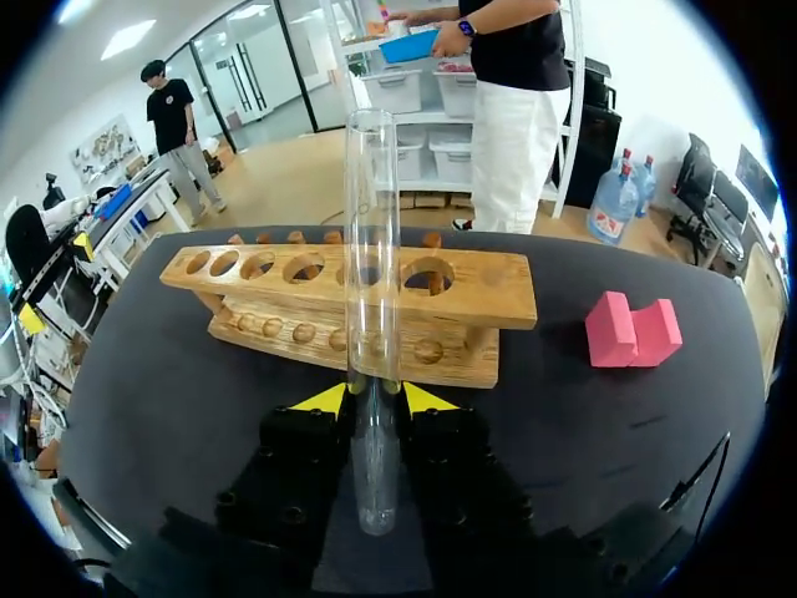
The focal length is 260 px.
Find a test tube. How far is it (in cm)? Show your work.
Position in the image: (371, 277)
Endpoints: (346, 322), (397, 321)
Apparent span = sqrt((397 - 346)^2 + (322 - 321)^2) = 51 px
True span: about 1.9 cm
Depth = focal length * true span / apparent span = 260 * 1.9 / 51 = 9.7 cm
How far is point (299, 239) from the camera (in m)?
0.162
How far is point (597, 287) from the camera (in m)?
0.179
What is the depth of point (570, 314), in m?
0.170
